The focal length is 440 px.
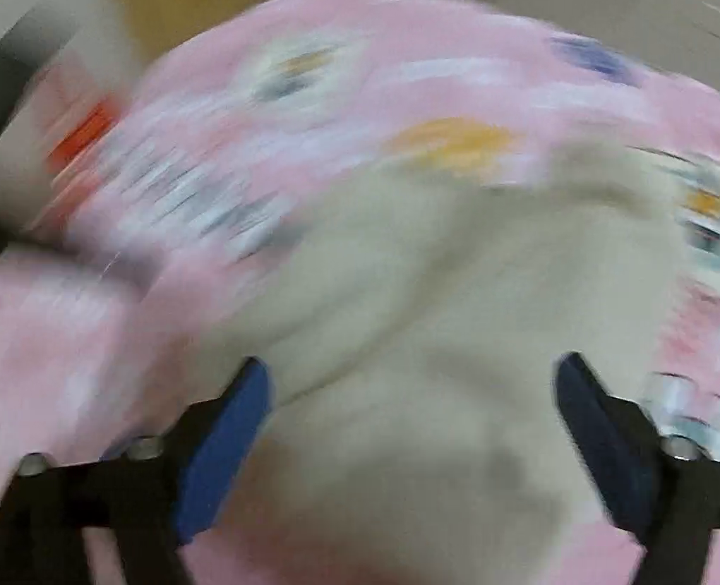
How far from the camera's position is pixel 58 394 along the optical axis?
0.368 meters

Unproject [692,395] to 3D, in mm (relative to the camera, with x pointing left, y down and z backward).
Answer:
(-280, 98, -286)

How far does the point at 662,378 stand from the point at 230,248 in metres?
0.417

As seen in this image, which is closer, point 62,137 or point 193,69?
point 193,69

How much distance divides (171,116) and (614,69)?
0.658 m

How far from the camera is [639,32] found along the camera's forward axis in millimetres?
1040

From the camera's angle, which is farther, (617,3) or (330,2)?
(617,3)

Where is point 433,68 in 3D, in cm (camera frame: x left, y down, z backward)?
(-9.6, -30.7, -53.6)

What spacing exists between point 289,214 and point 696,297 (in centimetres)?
41.0

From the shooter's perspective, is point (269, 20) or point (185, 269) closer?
point (185, 269)

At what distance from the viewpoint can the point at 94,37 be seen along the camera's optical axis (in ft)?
3.428

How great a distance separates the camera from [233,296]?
391mm

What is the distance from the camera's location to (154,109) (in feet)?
1.818

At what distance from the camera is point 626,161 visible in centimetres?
38.4

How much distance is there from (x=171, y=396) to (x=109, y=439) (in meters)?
0.083

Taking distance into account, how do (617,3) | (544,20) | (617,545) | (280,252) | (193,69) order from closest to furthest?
(617,545), (280,252), (193,69), (617,3), (544,20)

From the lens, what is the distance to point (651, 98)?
0.470 m

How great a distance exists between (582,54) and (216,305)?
1.998 feet

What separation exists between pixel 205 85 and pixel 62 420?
48.7cm

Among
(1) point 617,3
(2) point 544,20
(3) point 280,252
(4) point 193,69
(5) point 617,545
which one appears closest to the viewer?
(5) point 617,545

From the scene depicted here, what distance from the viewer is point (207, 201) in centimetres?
45.0

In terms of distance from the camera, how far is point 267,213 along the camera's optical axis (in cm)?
43.0

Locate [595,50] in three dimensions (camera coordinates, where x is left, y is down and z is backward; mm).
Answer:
(-361, -372, -524)
